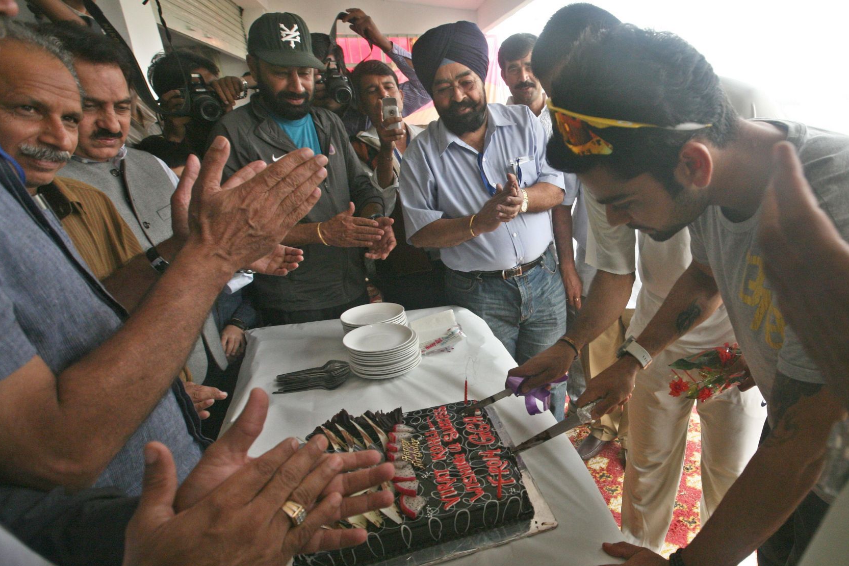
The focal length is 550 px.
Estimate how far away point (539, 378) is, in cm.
78.6
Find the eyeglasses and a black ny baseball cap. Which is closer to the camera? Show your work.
Eyeglasses: at (590, 139), depth ≈ 62.5 cm
Black ny baseball cap: at (283, 41), depth ≈ 127.6 cm
Depths: 62.5 < 127.6
Answer: eyeglasses
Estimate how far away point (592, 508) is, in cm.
60.0
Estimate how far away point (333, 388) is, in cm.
85.0
